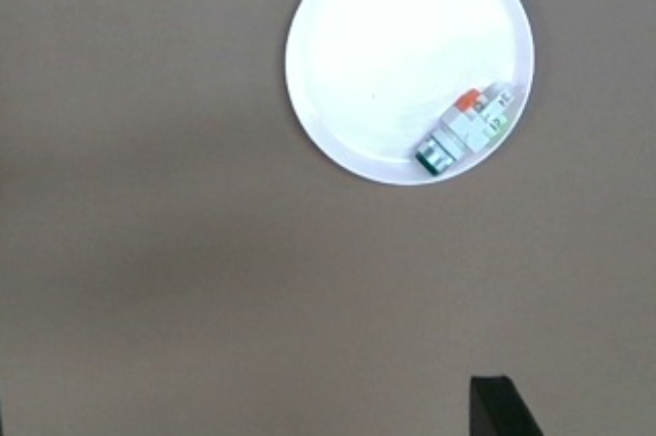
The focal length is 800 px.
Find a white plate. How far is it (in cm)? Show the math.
Position in the image: (410, 23)
Edge pixels: (286, 60), (531, 60)
Apparent span = 531 - 286 = 245 px
Physical span ≈ 18.4 cm
Depth = focal length · physical span / apparent span = 800 · 18.4 / 245 = 60.1 cm
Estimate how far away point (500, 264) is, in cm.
63.0
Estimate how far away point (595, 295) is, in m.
0.633
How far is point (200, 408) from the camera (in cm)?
65.0
